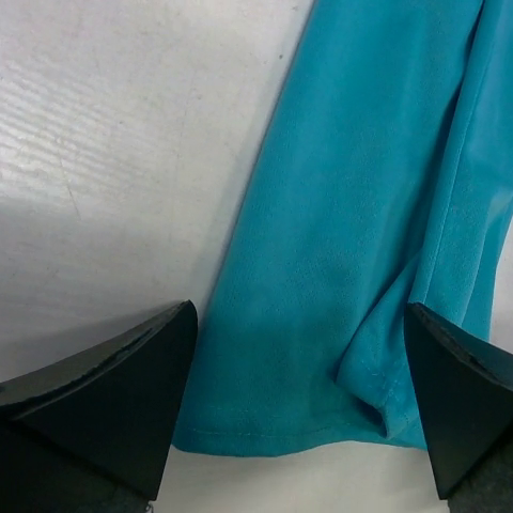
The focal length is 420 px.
* **gripper tip distance to the cloth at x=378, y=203:** 2.7 inches
